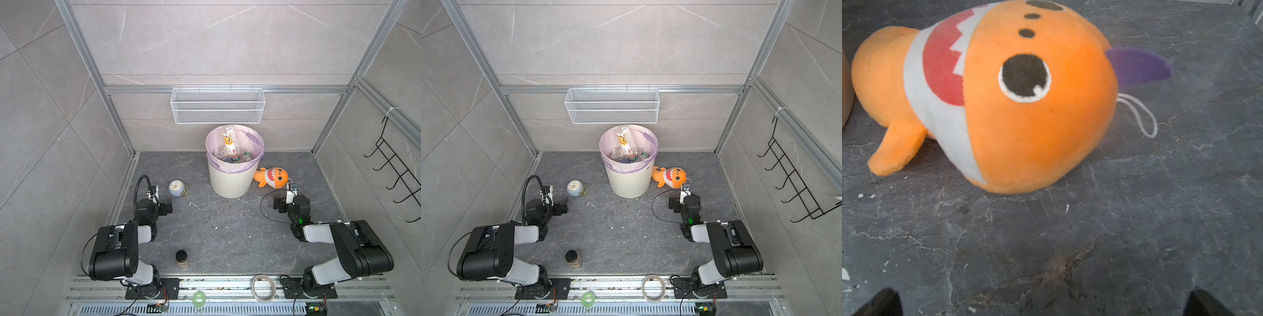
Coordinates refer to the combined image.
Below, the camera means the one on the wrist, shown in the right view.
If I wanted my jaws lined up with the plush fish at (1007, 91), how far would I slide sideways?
1.6 cm to the left.
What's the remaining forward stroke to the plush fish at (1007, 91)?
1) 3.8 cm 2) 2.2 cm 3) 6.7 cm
3
